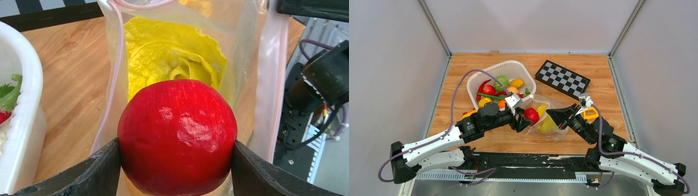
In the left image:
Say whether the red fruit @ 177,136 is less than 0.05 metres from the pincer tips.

Yes.

